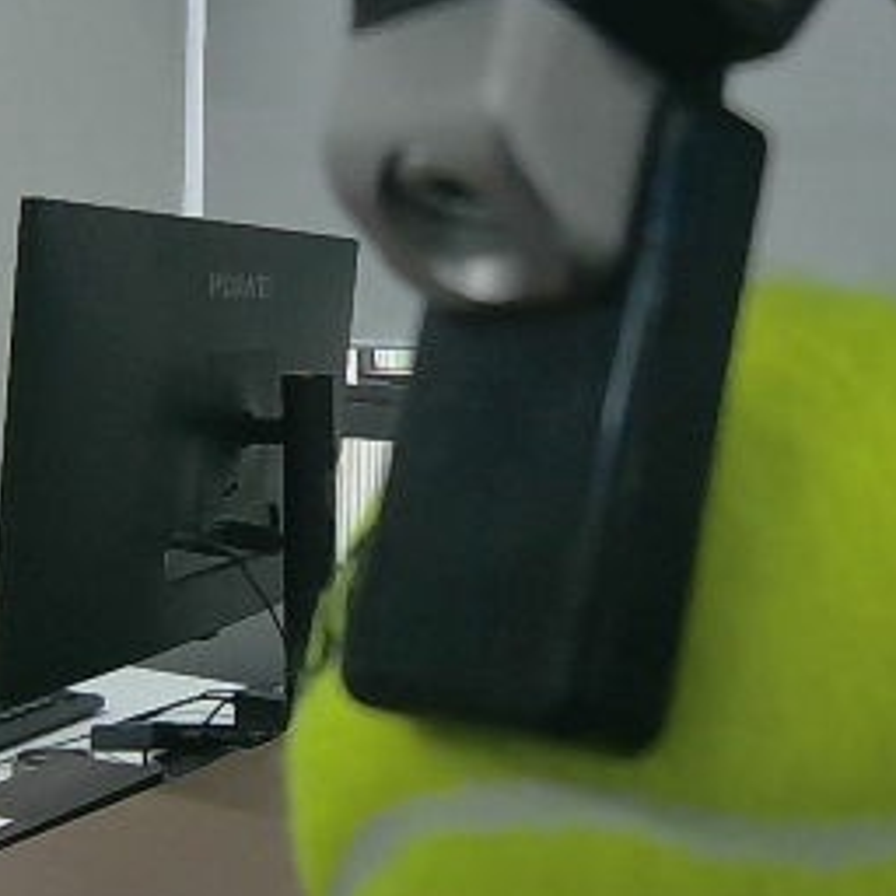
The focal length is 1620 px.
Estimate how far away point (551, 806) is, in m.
0.093
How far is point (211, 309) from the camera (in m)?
1.189
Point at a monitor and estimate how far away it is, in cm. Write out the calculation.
Pixel: (176, 341)
Edges: (155, 651), (189, 218)
Size in the image = √((189 - 155)² + (651 - 218)²) = 434 px
Actual size ≈ 30.7 cm
Depth = focal length × actual size / size in the image = 1620 × 30.7 / 434 = 114.6 cm
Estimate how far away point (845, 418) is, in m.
0.098
